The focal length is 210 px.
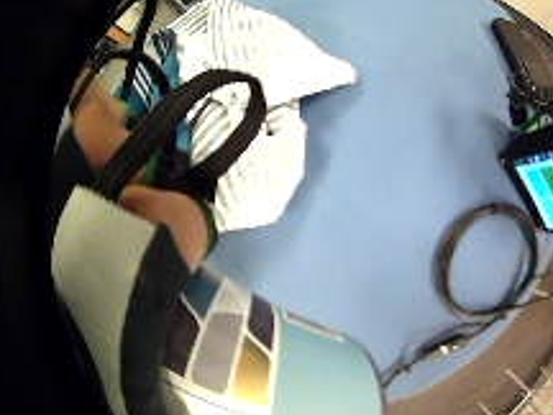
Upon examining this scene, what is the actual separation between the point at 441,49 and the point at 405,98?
7.6 cm

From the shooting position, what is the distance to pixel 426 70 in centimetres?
12.1

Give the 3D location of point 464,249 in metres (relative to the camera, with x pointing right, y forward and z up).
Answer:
(0.161, 0.129, -0.042)

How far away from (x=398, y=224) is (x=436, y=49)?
0.560 feet

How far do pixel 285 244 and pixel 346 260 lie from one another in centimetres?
4.8

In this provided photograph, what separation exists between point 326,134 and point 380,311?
0.151 m

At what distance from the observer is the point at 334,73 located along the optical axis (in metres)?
0.126

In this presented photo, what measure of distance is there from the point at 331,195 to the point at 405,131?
0.077 metres

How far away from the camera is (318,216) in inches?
6.04

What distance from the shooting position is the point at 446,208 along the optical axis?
127mm

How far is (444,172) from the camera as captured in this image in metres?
0.125

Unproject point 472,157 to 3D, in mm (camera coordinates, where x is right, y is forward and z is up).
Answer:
(157, 116, 45)

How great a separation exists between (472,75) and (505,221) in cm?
15.8

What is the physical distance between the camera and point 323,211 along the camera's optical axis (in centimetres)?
15.2

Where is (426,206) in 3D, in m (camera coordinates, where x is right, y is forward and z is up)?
(0.113, 0.131, 0.001)

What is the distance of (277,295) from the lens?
16.8 centimetres

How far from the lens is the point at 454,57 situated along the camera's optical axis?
0.111 m

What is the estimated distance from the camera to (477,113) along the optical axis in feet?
0.360
